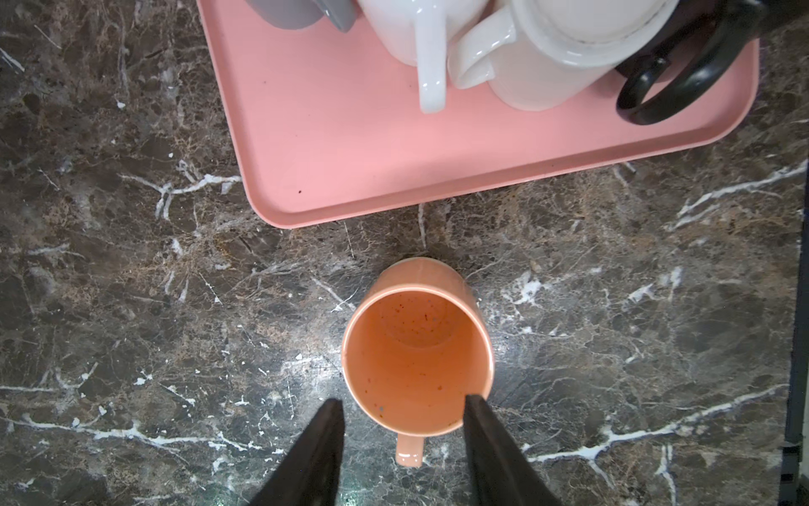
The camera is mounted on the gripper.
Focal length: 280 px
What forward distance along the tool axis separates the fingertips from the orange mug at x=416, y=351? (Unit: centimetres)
12.1
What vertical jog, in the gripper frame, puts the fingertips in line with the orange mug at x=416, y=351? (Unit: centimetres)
down by 9.7
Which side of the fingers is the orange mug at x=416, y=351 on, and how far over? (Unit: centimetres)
right by 1.3
